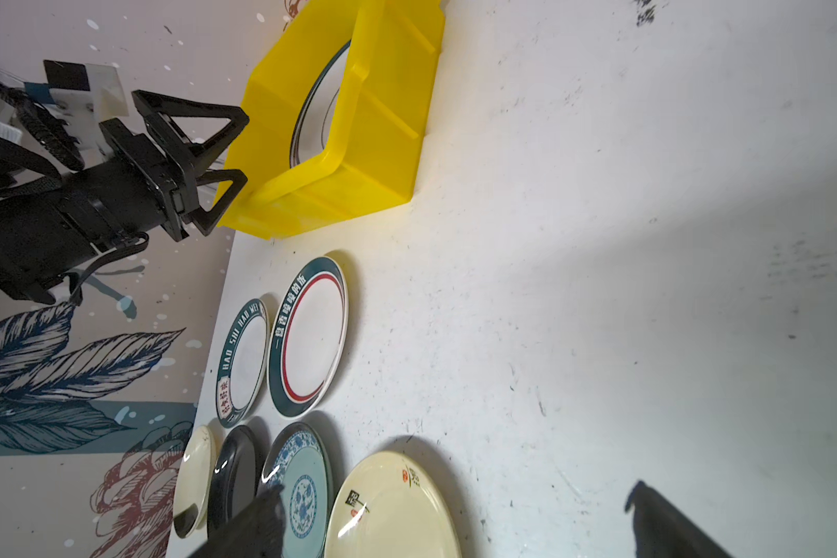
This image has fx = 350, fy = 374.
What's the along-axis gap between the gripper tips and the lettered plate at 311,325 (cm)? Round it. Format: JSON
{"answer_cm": 31}
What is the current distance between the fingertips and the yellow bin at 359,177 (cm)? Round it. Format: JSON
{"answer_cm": 29}
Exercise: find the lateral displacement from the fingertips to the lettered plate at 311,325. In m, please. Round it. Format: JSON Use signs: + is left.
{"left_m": 0.18}
